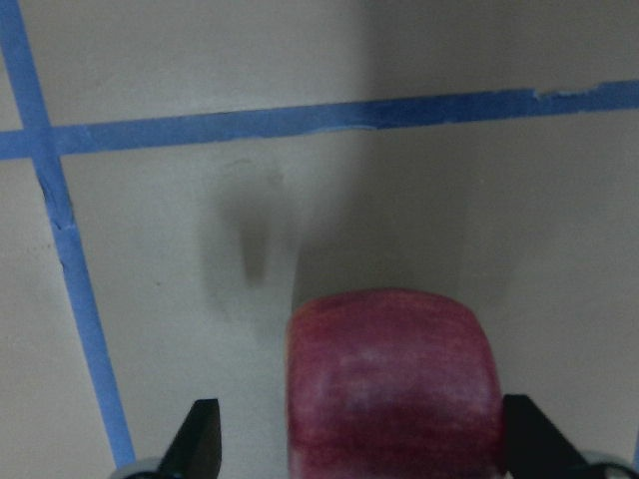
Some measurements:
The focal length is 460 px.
- What's the distance between point (257,242) and point (446,463)? Answer in mm. Digits only.
= 98
- Estimate depth: point (446,463). Answer in mm. Digits only.
= 126
- quick q: point (82,157) farther from cam than point (172,376)?
= no
- Depth estimate for point (563,189), please. Answer in mm. Digits only.
= 173
- Where along the depth axis is point (487,264), counting from the camera? Answer in mm. Digits only.
= 182
- How far is point (487,264) away from point (172,376)? Answer in mm. Digits only.
= 138
